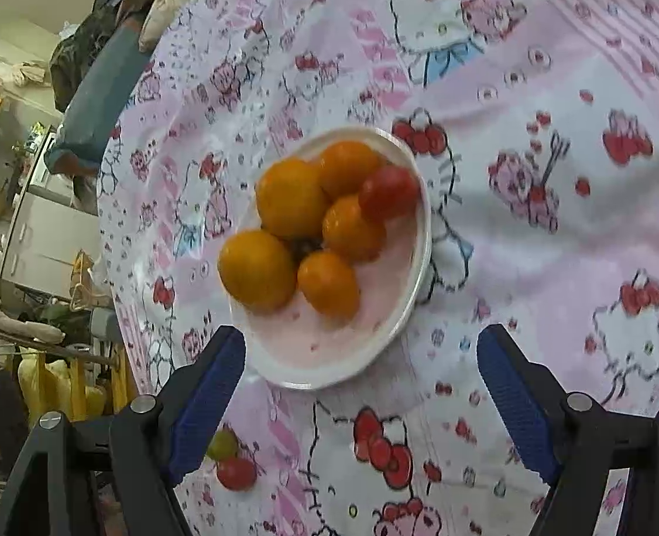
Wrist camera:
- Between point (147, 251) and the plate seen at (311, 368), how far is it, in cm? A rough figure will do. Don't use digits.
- Thirty-three centimetres.
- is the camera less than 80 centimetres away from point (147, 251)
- Yes.
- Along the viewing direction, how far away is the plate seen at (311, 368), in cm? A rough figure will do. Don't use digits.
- Twenty-four centimetres.
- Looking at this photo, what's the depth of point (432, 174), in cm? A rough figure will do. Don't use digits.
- Twenty-two centimetres.
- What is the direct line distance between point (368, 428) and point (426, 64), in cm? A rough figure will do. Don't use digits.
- Twenty-six centimetres.
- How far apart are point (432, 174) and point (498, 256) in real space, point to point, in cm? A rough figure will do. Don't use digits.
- Seven centimetres.
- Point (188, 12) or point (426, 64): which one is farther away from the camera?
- Point (188, 12).
